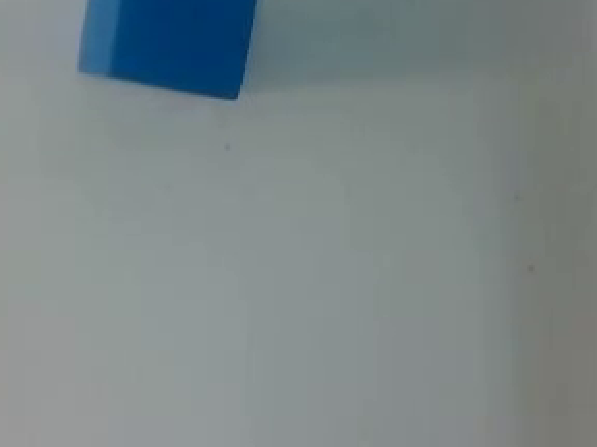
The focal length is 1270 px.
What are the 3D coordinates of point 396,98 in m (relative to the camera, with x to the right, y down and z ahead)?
(0.024, -0.031, 0.313)

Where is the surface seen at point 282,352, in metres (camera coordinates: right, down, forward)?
(-0.004, 0.031, 0.308)

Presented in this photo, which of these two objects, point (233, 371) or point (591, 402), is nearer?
point (233, 371)

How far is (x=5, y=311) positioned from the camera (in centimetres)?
28.3

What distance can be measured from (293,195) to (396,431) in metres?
0.067

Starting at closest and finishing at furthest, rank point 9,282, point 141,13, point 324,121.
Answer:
1. point 141,13
2. point 9,282
3. point 324,121

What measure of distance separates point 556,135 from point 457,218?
36 mm

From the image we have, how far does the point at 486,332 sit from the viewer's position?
32.9cm

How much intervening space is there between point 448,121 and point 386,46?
0.025 meters

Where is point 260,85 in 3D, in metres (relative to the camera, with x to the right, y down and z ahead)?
(-0.009, -0.033, 0.300)

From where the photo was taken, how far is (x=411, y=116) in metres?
0.315

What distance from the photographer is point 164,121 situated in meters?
0.292

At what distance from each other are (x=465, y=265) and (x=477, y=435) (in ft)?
0.147

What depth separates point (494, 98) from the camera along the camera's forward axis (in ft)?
1.061

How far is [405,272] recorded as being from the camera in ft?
1.045

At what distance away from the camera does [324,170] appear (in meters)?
0.308

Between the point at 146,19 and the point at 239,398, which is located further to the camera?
the point at 239,398

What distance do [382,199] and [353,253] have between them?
1.5cm

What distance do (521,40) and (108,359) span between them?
0.132 metres

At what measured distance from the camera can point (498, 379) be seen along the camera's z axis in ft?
1.086

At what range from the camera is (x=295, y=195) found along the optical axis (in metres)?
0.306

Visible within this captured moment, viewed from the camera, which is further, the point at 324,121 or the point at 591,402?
the point at 591,402

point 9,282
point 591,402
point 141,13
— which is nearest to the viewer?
point 141,13
